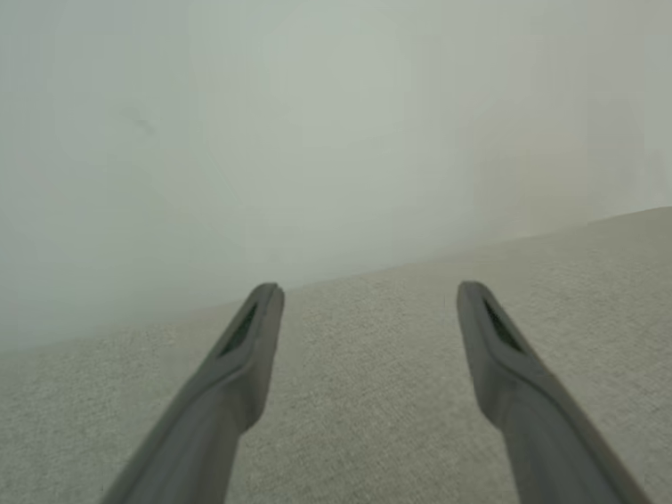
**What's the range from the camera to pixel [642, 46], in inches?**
About 26.0 in.

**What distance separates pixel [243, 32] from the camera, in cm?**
About 44.2 cm.

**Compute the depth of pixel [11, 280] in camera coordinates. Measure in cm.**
About 44.1 cm.

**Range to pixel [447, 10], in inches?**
About 20.9 in.

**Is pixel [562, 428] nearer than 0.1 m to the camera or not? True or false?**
True.

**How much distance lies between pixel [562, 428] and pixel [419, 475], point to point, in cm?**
About 11.6 cm.

